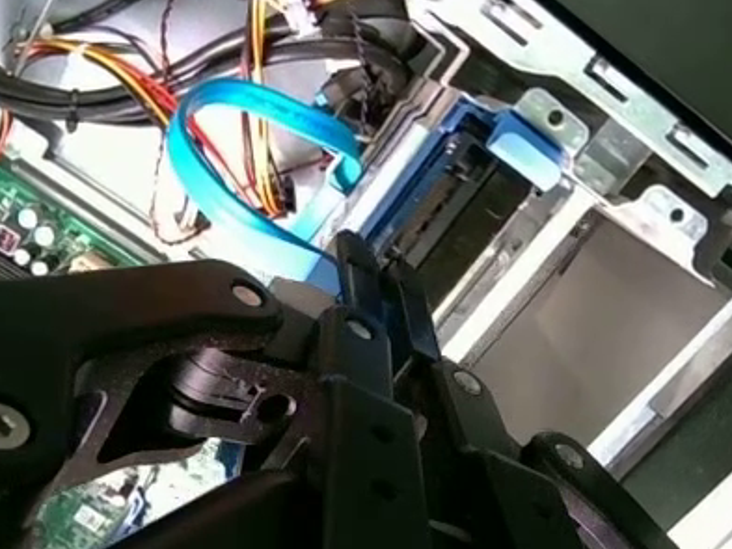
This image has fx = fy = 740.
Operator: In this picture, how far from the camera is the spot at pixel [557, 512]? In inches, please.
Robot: Roughly 3.7 inches.
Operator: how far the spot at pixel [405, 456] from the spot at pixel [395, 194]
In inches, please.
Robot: The distance is about 3.9 inches.
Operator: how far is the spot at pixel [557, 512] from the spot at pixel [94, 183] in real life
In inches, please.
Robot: About 11.0 inches apart.
